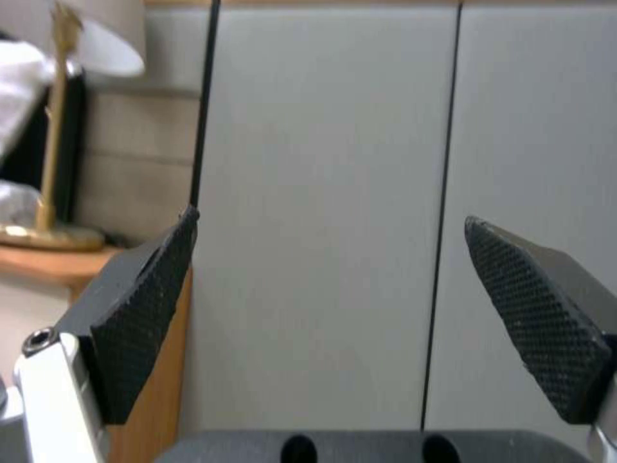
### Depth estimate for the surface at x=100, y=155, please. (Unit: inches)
31.7

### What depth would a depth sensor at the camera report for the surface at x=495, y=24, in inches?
21.9

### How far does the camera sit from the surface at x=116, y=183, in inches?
31.1

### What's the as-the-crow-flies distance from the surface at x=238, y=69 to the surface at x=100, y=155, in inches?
16.3

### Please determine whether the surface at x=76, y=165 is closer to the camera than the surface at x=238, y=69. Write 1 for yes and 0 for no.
0

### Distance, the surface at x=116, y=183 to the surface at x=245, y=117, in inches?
14.7

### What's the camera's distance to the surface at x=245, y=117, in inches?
27.3

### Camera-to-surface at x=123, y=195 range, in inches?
30.8

